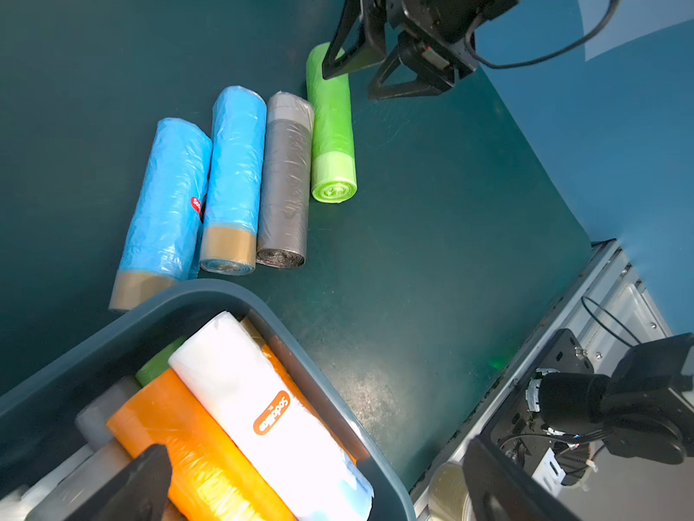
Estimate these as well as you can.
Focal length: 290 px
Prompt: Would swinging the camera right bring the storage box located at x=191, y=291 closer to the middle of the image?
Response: no

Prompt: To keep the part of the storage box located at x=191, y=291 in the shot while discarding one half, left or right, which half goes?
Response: right

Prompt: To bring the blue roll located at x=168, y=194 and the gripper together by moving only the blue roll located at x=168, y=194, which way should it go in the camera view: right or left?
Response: right

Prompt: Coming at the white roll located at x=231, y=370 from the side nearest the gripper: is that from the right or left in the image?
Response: right

